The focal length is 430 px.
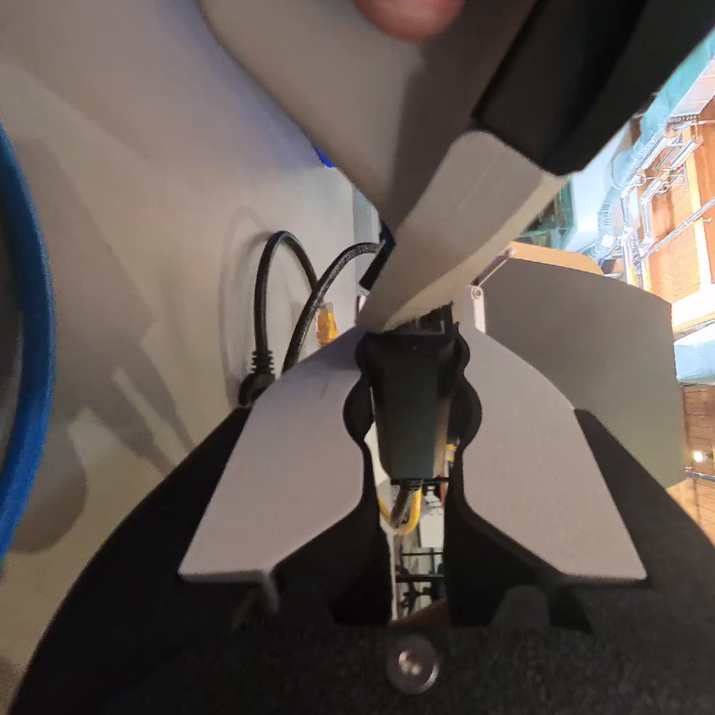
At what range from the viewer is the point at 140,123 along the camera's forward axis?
164 millimetres

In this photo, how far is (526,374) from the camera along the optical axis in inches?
3.96

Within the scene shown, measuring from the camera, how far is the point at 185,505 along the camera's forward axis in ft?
0.25

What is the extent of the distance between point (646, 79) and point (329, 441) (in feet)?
0.24

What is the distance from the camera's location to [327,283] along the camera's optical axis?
251 millimetres

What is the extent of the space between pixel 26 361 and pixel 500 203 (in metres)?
0.11

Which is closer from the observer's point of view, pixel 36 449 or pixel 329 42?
pixel 329 42

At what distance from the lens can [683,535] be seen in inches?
2.38

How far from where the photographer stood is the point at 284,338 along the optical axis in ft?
0.91

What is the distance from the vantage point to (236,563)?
0.07m

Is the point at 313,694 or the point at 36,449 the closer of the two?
the point at 313,694

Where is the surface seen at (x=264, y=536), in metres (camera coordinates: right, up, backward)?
(-0.014, -0.028, -0.069)

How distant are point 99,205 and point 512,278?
0.41 metres

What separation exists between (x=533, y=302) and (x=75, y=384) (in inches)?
17.49

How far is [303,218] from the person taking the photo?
0.33 meters

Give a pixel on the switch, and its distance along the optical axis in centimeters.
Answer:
(405, 404), 11.0 centimeters

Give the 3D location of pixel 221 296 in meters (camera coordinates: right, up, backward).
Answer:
(-0.060, 0.028, -0.207)

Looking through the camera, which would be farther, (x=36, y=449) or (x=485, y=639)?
(x=36, y=449)
